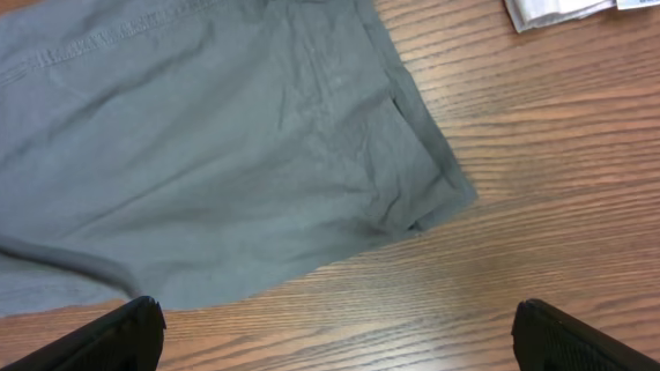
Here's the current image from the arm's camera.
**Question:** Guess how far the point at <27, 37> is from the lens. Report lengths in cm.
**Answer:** ~36.8 cm

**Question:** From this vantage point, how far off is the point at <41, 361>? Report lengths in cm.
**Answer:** ~6.3 cm

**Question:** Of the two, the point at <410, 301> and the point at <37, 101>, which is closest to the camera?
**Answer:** the point at <410, 301>

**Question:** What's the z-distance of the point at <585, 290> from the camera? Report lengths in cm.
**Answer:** ~29.6 cm

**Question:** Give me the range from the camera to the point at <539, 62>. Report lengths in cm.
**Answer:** ~29.2 cm

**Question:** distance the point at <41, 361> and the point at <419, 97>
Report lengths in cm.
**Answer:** ~29.3 cm

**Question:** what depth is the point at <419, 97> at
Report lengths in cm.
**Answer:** ~30.9 cm

